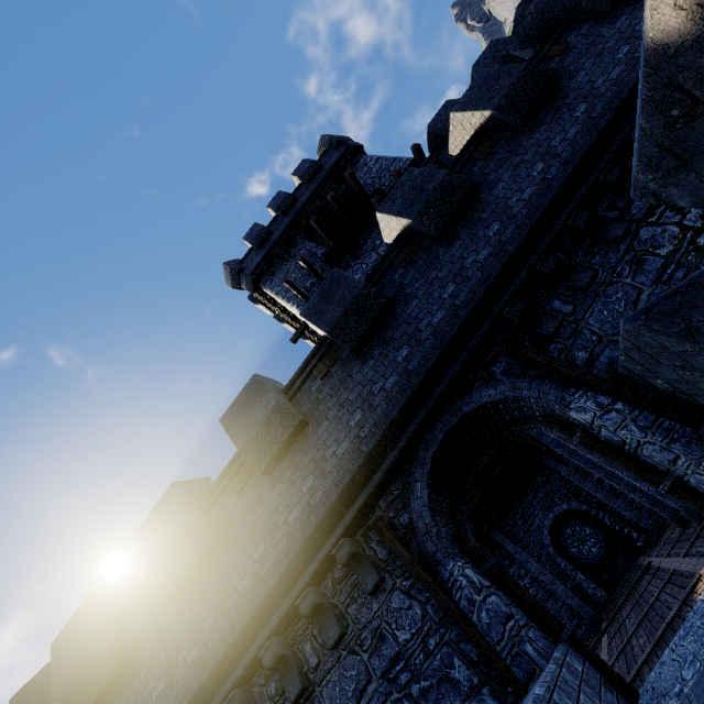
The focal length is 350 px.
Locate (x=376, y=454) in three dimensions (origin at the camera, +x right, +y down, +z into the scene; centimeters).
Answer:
(43, 178, 610)

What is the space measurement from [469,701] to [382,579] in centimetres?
169

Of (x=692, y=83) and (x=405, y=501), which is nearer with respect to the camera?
(x=692, y=83)

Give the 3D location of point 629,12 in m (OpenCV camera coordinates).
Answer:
(5.83, -7.12, 7.38)

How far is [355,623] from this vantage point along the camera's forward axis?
5527 millimetres

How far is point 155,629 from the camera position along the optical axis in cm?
696

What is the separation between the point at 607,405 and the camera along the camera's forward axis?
484cm

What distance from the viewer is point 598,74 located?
711cm

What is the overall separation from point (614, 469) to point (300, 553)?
9160 millimetres

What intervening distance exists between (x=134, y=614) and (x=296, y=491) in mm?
4664

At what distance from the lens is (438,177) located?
7.53 m

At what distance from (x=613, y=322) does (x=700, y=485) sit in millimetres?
2389

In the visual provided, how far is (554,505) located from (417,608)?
720 inches

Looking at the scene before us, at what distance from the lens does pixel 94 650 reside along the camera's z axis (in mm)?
6906

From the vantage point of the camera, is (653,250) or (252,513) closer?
(653,250)

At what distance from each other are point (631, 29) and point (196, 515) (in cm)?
1338

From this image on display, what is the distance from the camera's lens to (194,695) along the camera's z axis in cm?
587

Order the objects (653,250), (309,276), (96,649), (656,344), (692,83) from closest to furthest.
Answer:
(692,83), (656,344), (653,250), (96,649), (309,276)

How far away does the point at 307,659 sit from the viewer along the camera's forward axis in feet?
18.6

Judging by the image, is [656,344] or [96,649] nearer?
[656,344]

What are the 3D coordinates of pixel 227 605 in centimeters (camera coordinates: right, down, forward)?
(-225, 456, 634)

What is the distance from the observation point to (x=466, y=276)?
6672mm

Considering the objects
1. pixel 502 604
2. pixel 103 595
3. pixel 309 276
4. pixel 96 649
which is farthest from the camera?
pixel 309 276
